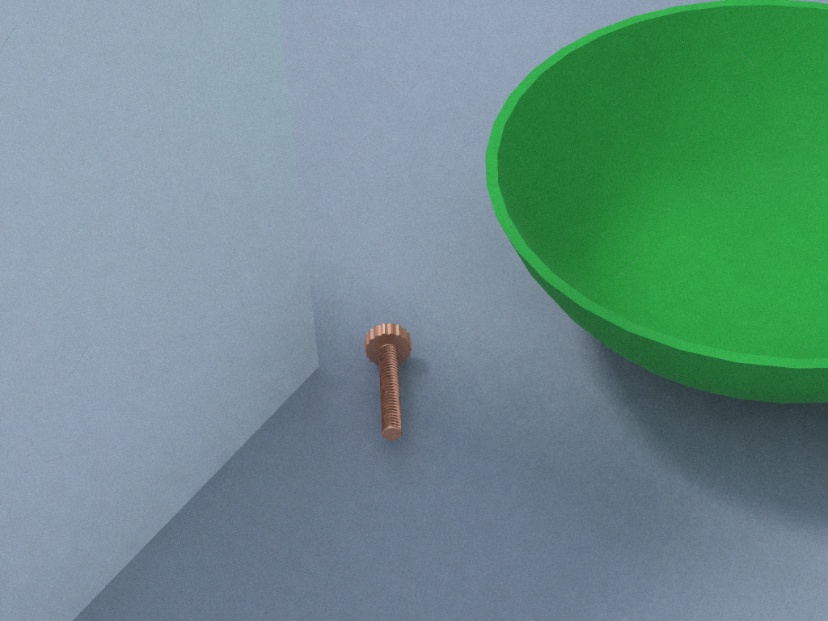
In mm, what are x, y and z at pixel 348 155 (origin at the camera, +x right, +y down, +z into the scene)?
(-19, -46, 530)

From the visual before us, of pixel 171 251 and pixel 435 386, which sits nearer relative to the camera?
pixel 171 251

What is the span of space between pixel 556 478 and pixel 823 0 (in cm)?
22.6

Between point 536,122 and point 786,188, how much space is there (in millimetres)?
77

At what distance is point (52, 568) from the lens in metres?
0.393

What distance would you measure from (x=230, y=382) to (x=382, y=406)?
39mm

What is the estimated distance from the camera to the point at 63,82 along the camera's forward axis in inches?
13.32

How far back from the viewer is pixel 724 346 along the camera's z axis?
1.502 ft

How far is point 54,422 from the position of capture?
374 mm

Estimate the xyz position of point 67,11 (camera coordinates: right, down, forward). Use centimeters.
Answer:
(-6.4, -5.5, 33.2)

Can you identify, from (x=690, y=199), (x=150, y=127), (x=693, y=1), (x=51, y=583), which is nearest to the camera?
(x=150, y=127)

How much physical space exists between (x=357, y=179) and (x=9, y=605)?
185mm

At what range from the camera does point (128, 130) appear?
0.361 m

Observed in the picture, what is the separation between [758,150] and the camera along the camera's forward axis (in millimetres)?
505

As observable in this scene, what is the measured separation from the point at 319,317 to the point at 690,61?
12.7cm

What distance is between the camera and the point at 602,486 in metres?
0.430

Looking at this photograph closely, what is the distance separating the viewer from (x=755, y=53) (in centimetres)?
50.3

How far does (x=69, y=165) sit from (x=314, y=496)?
119 millimetres

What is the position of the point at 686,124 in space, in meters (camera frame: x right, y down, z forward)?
(0.077, -0.052, 0.504)

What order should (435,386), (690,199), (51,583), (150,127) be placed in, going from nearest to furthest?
(150,127)
(51,583)
(435,386)
(690,199)

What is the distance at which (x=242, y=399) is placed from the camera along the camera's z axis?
43.7cm

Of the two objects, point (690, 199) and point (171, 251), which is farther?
point (690, 199)
